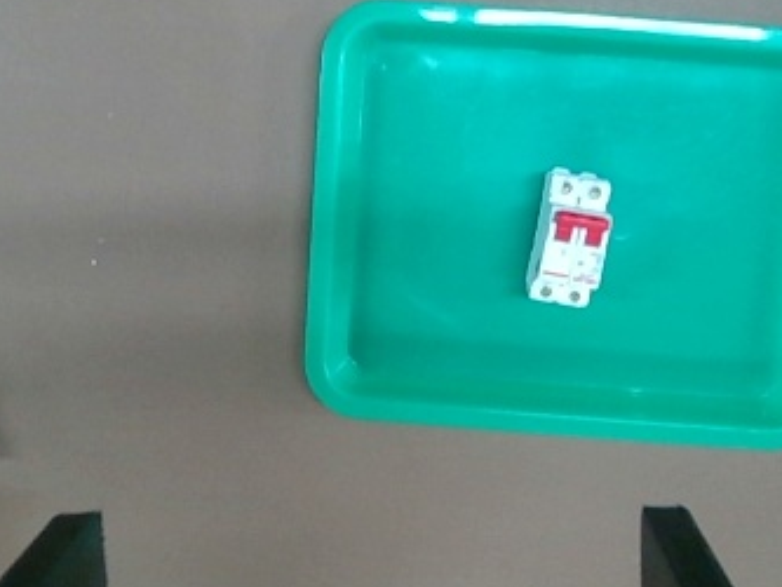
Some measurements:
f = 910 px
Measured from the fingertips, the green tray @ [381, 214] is 0.431m away.
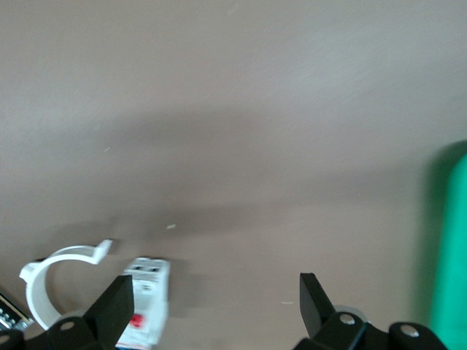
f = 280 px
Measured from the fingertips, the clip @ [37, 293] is 0.274m away.
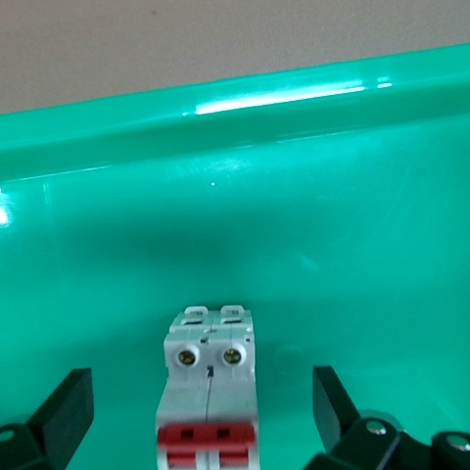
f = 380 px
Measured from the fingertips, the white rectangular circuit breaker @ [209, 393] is 0.023m away.
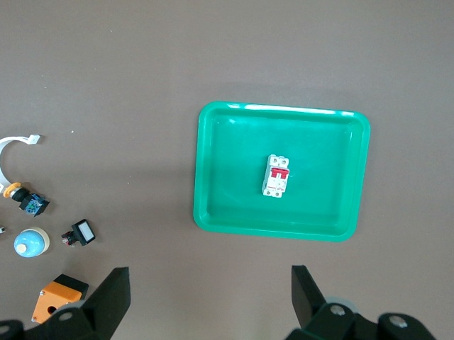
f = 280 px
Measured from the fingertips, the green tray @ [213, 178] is 0.418m away.
